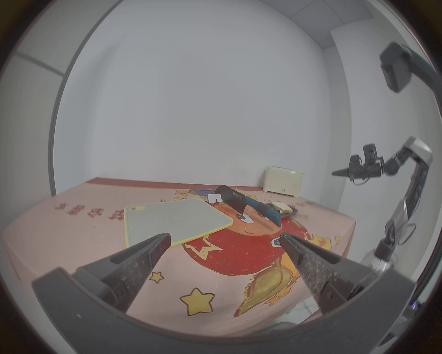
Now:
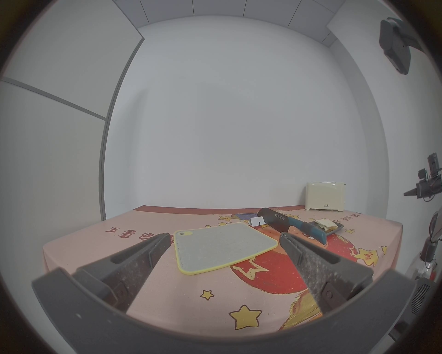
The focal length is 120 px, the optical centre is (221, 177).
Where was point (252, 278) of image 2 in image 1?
[205, 257]
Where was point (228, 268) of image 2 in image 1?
[179, 246]
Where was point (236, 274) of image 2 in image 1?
[187, 253]
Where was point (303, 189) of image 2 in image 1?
[263, 172]
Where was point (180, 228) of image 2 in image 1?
[132, 203]
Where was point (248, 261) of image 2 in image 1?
[202, 239]
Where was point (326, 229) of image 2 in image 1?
[281, 211]
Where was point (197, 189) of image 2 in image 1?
[154, 161]
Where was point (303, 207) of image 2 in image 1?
[261, 189]
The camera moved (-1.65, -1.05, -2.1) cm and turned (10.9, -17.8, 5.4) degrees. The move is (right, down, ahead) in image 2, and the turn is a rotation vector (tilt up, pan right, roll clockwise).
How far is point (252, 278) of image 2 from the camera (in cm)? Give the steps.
Match in image 1: (205, 257)
Lens distortion: too large to triangulate
Depth ≈ 17.1 cm
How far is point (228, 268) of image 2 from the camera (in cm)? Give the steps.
Match in image 1: (179, 246)
Lens distortion: too large to triangulate
Depth ≈ 20.2 cm
